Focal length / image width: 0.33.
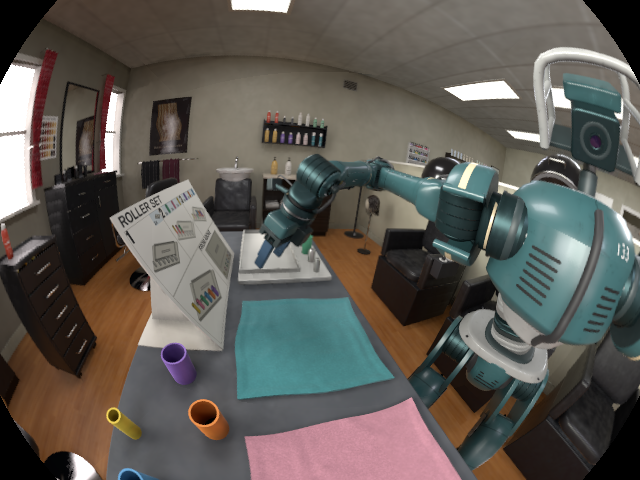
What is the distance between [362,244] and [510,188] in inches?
84.88

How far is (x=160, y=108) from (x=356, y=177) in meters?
3.399

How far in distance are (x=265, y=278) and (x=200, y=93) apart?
3.156 meters

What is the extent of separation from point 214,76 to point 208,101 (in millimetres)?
404

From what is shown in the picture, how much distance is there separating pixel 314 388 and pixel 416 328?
150.7cm

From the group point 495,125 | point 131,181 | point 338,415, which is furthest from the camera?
point 495,125

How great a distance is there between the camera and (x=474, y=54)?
4.090 feet

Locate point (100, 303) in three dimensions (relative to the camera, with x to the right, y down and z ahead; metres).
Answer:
(-1.926, 0.557, 1.108)

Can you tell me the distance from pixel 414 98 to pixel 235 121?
313.7cm

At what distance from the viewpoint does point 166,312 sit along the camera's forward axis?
36.4 cm

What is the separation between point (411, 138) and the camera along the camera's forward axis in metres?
3.396

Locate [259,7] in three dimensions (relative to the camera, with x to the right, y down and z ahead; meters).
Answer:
(-0.568, -2.183, 1.090)

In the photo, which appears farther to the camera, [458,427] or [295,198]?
[458,427]

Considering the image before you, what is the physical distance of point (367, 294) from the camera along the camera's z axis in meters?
1.915

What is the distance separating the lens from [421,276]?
4.518 feet

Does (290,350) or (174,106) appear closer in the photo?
(290,350)

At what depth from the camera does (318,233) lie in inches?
125.35

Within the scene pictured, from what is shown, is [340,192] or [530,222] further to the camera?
[340,192]

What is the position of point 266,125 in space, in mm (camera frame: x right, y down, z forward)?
(-766, -1640, 2706)

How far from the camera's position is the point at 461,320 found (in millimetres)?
494

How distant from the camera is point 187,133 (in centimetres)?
238.6

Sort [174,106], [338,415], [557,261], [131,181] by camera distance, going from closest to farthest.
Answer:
1. [557,261]
2. [338,415]
3. [174,106]
4. [131,181]

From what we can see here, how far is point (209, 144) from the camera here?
2.573 meters
